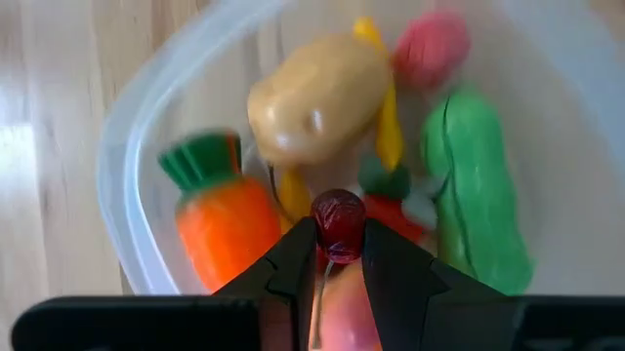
- From the camera, how far is the small dark red berry at (338, 220)?
A. 35 cm
B. 18 cm
C. 66 cm
D. 10 cm
- D
- Camera-to-point (383, 190) range?
A. 13 cm
B. 35 cm
C. 21 cm
- A
- Could you tell me how far apart the pink ball at (430, 44) and point (479, 199) really are?
A. 6 cm
B. 3 cm
- A
- What distance is the green pod at (474, 195) from the camera at?
A. 21 cm
B. 12 cm
C. 37 cm
- B
- Find the distance between the orange carrot at (223, 219) and the small dark red berry at (338, 220).
A. 3 cm
B. 2 cm
C. 5 cm
- C
- Say the depth of the pink ball at (430, 44).
A. 6 cm
B. 13 cm
- B
- Of the two, point (129, 19) and the tan ball at (317, 102), which one is farther back?
A. the tan ball at (317, 102)
B. point (129, 19)
- B
